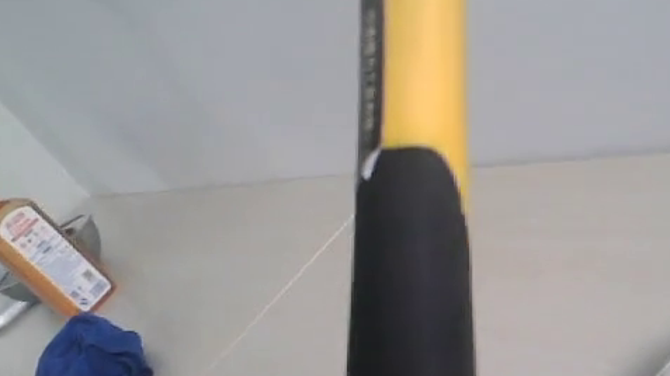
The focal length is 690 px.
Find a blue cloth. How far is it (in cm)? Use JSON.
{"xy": [89, 375], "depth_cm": 77.1}
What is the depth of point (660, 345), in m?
0.439
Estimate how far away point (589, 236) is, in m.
0.563
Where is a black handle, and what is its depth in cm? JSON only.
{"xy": [413, 317], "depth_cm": 9.5}
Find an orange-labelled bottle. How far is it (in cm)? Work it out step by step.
Position in the image: (41, 254)
Endpoints: (3, 263), (48, 215)
Span in pixels = sqrt((48 - 3)**2 + (263 - 215)**2) = 66 px
True span ~ 9.7 cm
Distance = focal length * true span / span in pixels = 690 * 9.7 / 66 = 101.4 cm
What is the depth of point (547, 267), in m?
0.563
